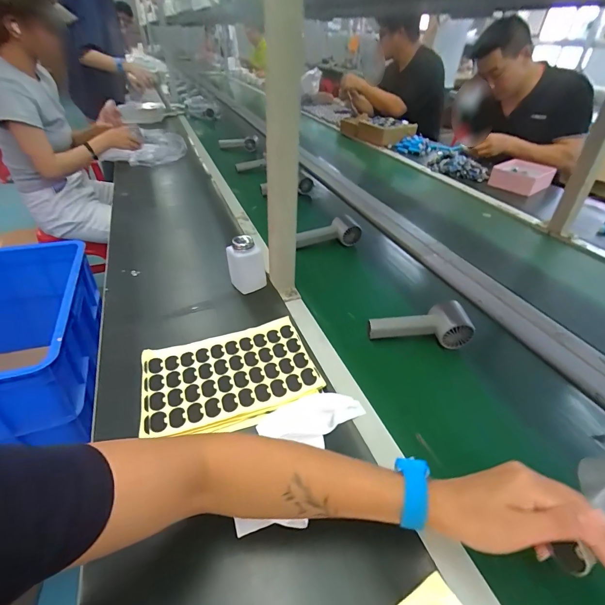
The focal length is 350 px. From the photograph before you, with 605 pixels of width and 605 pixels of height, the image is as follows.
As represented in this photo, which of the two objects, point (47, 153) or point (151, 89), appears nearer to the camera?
point (47, 153)

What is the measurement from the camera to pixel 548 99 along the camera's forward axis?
4.604 ft

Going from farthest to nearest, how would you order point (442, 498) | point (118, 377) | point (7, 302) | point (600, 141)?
1. point (7, 302)
2. point (600, 141)
3. point (118, 377)
4. point (442, 498)

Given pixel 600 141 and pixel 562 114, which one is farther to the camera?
pixel 562 114

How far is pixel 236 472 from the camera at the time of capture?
11.41 inches

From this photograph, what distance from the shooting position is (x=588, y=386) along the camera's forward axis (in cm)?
50.8

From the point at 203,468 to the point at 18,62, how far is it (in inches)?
63.43

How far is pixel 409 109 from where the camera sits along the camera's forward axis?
2.043 meters

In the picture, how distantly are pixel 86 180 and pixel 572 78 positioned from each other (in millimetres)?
1933

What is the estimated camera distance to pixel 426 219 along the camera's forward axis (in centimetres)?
113.5

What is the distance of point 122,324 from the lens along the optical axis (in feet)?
1.985

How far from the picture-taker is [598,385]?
19.89 inches

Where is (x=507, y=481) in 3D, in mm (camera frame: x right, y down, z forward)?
(163, 142, 277)

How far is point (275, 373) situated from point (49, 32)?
1338 millimetres

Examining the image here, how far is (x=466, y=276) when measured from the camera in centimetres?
73.6

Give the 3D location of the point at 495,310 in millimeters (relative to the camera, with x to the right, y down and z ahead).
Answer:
(348, 15, 631)

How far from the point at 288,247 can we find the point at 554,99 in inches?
57.83

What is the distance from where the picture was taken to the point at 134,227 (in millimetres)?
1078

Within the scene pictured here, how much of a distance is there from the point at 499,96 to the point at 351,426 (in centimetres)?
164.1

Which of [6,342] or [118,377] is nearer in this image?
[118,377]

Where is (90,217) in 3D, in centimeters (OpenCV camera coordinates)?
(-80.9, -32.4, 133.7)

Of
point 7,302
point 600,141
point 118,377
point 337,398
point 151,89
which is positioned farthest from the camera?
point 151,89

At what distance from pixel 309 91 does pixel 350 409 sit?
8.080ft
